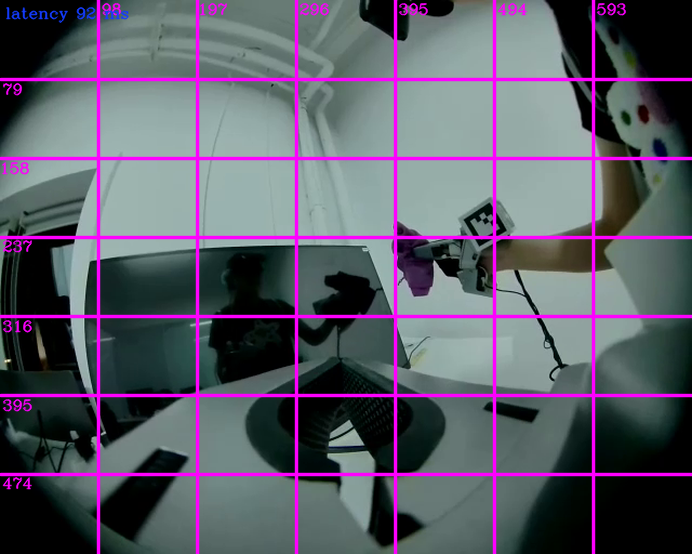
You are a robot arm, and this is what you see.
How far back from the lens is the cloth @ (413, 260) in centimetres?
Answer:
35.1
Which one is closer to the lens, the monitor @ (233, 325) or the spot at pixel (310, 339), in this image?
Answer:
monitor @ (233, 325)
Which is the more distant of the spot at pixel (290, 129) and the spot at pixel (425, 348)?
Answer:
spot at pixel (290, 129)
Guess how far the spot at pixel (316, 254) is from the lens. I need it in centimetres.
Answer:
36.4
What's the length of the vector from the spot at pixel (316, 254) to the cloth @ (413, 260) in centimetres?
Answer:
22.1
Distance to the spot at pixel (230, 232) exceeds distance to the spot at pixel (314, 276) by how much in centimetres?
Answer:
24.9
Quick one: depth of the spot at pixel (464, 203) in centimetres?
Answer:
69.4
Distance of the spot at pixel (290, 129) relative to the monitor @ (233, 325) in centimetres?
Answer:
136.7
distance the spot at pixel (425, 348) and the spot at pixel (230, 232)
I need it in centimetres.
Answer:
103.0
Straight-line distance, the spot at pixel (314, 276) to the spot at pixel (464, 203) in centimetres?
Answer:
85.8
